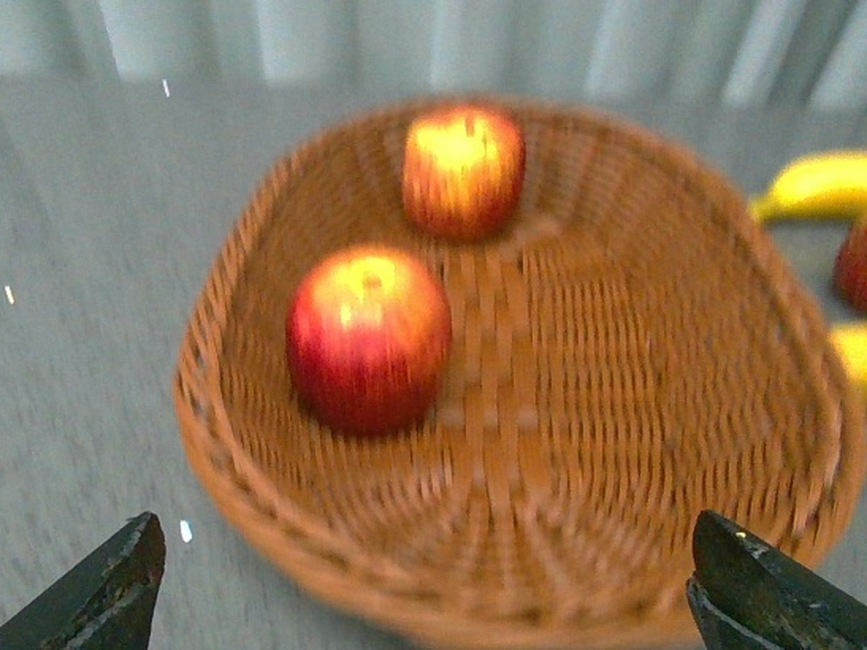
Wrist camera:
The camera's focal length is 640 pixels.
[request] To put a marker next to the banana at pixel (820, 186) on the side farthest from the red-and-yellow apple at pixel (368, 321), should it go on the right or left of the banana in the photo?
[reply] right
[request] If the camera image is displayed rotated a half-turn, which side, left or right, would the banana be on relative to the red-and-yellow apple?
[reply] left
[request] To drag a selection box from the center of the red-and-yellow apple to the center of the banana in top-origin pixel coordinates, would the y displacement be positive or negative?
[reply] negative
